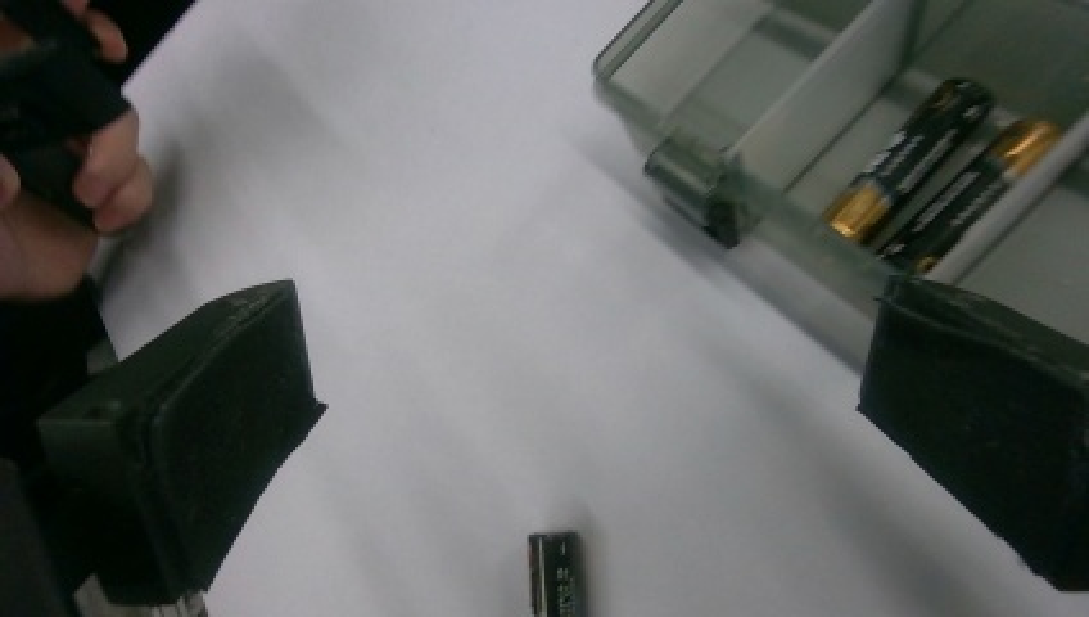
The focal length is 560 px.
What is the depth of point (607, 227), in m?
0.181
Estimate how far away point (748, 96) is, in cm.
17.3
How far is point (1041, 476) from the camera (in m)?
0.062
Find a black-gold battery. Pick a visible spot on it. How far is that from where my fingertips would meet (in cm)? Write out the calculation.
Where the fingertips would meet: pixel (587, 340), depth ≈ 11.2 cm
Black-gold battery: pixel (959, 104), depth ≈ 13.7 cm
Ahead = object depth − fingertip depth = 13.7 − 11.2 = 2.5 cm
Right of the fingertips ≈ 9.4 cm
Down from the fingertips ≈ -5.7 cm
Distance = √(ahead² + right² + down²) = √(2.5² + 9.4² + (-5.7)²) = 11.3 cm
